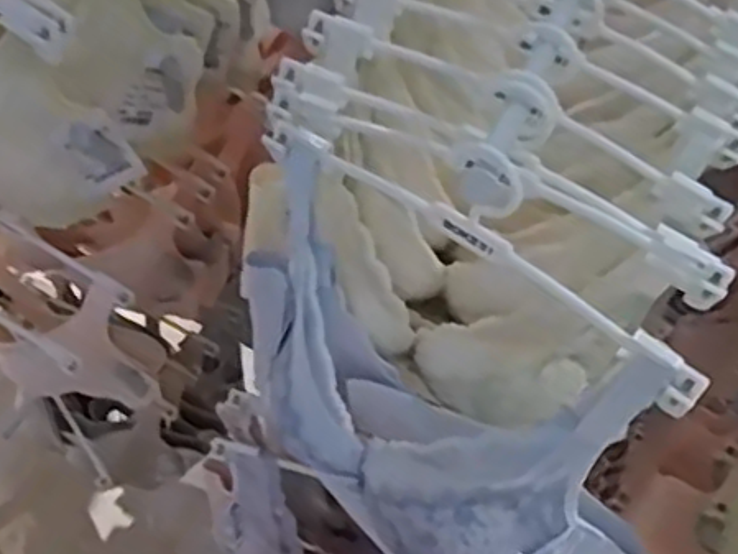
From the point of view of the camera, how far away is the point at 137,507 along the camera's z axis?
157.7cm

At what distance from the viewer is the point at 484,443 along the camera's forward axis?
1.724ft

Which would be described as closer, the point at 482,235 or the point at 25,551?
the point at 482,235

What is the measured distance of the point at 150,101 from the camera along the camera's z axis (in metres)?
0.752

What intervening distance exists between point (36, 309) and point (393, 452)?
65.6 centimetres

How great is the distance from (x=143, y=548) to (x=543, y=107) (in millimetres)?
1288

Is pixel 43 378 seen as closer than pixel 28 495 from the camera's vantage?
Yes

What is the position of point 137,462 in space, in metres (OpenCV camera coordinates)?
(-0.300, 0.241, 1.174)

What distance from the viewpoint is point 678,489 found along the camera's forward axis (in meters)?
0.901

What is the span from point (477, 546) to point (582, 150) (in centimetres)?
28.8

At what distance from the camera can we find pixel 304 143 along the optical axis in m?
0.531

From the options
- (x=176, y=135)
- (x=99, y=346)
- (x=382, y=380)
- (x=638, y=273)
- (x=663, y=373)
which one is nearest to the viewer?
(x=663, y=373)

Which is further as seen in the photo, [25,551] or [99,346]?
[25,551]

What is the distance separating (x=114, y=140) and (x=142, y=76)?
7.7cm

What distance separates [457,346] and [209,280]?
1.556ft

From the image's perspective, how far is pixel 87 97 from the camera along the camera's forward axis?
2.321 feet

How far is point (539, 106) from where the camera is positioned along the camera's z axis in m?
0.481

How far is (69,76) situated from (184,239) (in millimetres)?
287

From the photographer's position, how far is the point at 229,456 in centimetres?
76.6

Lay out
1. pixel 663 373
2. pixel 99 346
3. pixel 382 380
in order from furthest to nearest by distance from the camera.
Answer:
pixel 99 346
pixel 382 380
pixel 663 373

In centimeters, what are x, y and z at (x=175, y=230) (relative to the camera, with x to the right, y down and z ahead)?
(-19.4, -4.6, 91.8)

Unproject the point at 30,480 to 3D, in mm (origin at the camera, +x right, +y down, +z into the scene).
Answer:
(-587, 353, 1555)

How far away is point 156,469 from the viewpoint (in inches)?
49.94
